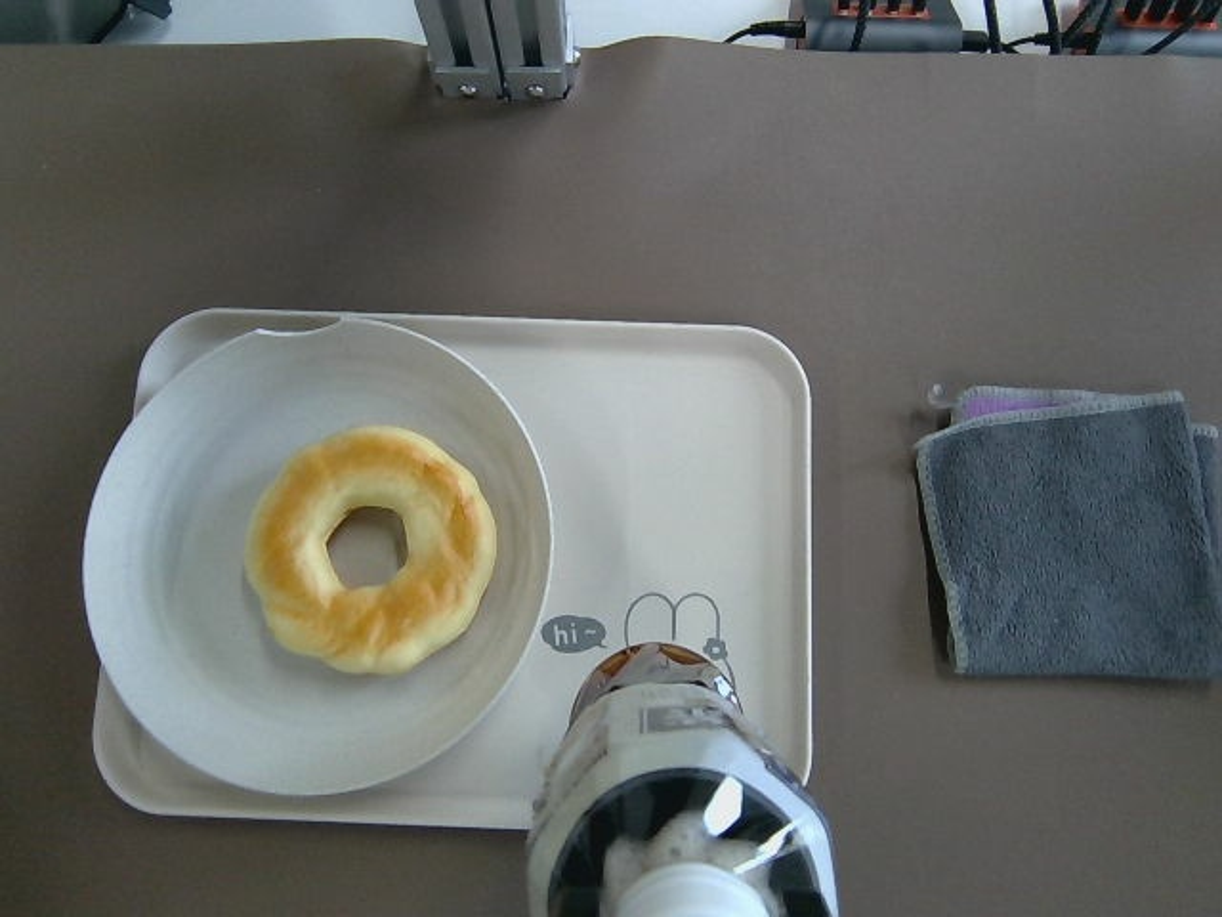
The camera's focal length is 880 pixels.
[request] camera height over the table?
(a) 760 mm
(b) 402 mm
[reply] (b)
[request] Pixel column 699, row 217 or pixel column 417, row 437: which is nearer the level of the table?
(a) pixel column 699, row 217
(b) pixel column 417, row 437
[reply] (a)
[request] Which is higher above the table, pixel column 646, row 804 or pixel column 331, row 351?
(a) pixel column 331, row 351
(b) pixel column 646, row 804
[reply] (b)
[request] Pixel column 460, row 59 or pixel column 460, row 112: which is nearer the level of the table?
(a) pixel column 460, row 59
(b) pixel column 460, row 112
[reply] (b)
